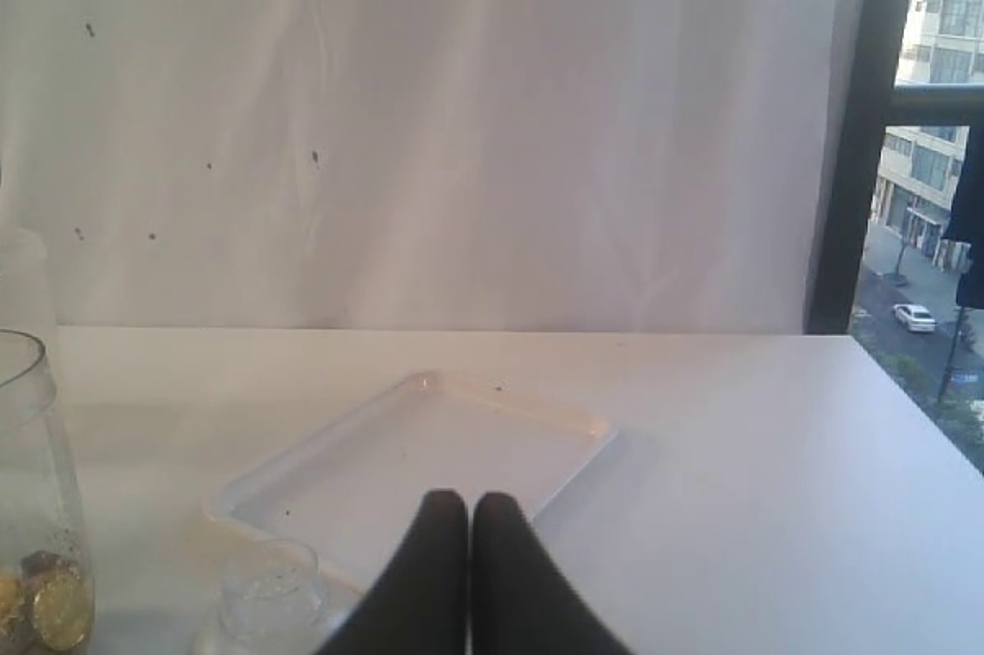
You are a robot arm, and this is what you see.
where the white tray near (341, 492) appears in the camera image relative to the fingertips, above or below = above
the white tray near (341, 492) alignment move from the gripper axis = 7.1 cm to the left, 18.4 cm down
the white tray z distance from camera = 51.0 cm
